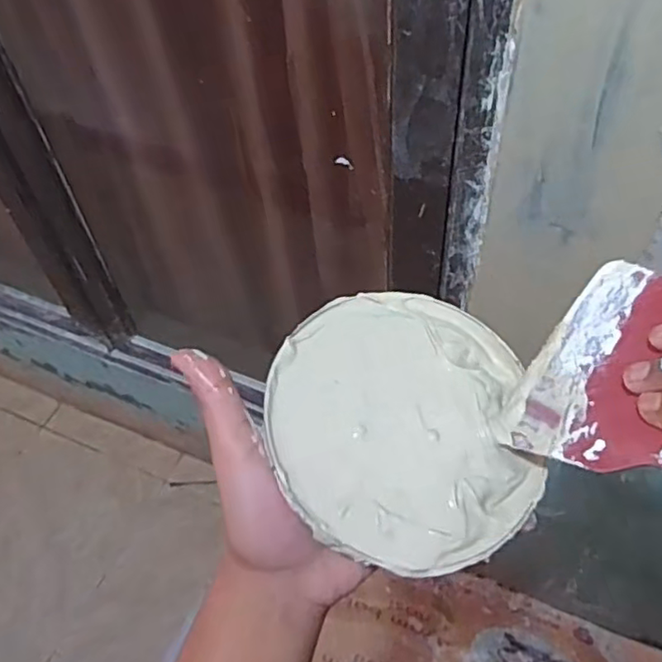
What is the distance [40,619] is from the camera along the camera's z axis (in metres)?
1.493

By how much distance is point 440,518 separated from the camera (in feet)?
1.012

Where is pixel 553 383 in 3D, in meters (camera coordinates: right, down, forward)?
(0.119, 0.025, 0.328)

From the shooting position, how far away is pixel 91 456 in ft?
5.347

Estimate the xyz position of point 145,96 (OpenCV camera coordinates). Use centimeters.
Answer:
(-32.2, -41.5, 105.8)

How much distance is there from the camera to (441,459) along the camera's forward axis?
12.75 inches

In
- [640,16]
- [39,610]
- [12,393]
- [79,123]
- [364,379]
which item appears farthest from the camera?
[12,393]

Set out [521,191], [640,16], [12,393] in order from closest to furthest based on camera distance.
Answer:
[640,16] → [521,191] → [12,393]

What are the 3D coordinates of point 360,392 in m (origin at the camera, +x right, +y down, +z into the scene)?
(0.017, 0.030, 0.343)

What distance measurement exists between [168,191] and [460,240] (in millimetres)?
762

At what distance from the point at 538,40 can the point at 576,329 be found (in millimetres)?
278

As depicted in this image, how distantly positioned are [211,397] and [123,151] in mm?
994

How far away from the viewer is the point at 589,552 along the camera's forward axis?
3.684 feet

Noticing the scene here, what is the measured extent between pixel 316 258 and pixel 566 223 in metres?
0.745

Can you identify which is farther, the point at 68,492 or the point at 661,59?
the point at 68,492

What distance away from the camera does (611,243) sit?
0.603 metres

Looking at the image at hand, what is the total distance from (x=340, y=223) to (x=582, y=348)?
931mm

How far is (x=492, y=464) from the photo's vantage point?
0.325 meters

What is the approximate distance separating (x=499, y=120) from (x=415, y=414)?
34.5 cm

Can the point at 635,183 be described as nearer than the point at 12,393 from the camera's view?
Yes

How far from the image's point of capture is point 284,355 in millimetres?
352

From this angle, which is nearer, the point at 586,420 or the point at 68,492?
the point at 586,420

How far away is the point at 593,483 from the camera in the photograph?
0.977 m
